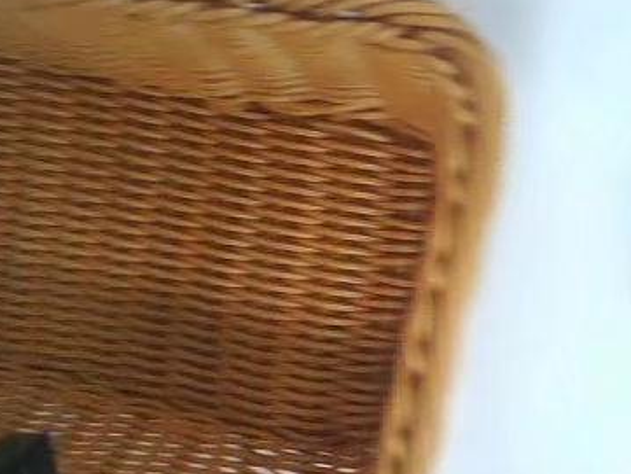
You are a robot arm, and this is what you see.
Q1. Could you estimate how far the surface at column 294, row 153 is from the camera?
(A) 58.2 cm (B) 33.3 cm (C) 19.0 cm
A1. B

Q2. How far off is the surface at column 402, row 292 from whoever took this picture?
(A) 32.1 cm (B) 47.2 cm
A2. A

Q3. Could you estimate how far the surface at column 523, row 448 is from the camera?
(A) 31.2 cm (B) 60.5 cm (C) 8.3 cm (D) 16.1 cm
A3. A

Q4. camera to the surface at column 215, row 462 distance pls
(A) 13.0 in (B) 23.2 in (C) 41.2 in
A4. A

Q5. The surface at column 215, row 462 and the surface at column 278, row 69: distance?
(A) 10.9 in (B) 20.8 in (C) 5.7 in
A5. C

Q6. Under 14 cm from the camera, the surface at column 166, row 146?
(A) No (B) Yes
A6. A

